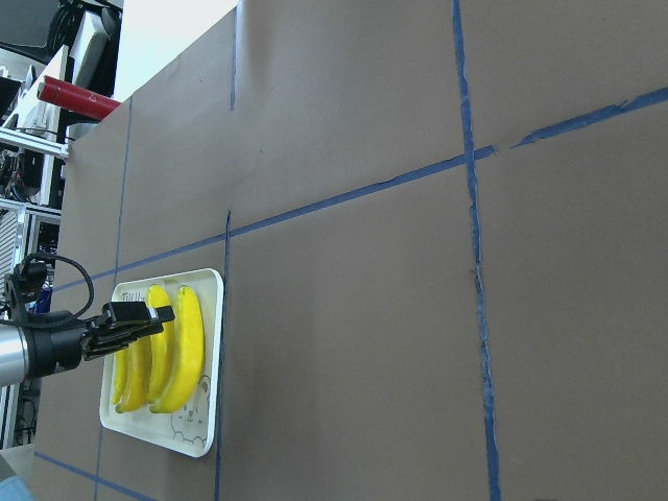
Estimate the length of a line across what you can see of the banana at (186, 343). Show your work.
True size: about 16.5 cm
Edges: (171, 411), (197, 299)
Apparent size = sqrt((197 - 171)^2 + (411 - 299)^2) = 115 px
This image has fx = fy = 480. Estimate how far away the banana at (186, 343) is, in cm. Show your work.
Depth = focal length * true size / apparent size = 480 * 16.5 / 115 = 68.9 cm
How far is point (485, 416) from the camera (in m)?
0.404
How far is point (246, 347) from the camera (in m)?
0.647
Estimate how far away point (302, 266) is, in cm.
59.5
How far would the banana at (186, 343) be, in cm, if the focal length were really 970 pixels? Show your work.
Depth = focal length * true size / apparent size = 970 * 16.5 / 115 = 139.2 cm
